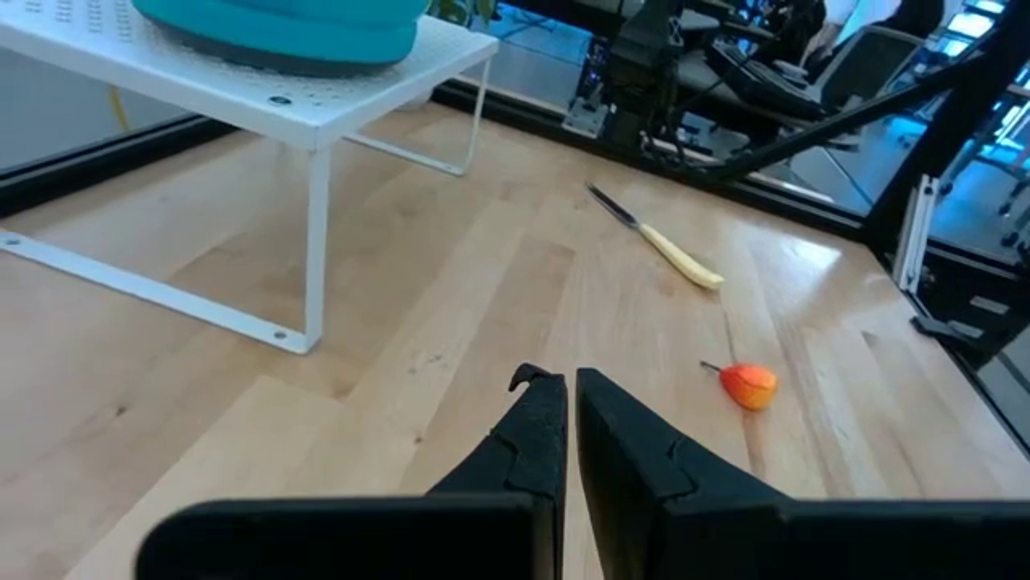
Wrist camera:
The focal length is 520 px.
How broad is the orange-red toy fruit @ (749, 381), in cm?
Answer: 3.3cm, roughly.
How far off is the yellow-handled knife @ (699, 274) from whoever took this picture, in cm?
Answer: Approximately 48.0cm.
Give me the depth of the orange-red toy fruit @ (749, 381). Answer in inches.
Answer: Around 13.9in.
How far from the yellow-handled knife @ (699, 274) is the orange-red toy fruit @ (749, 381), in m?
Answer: Around 0.148m.
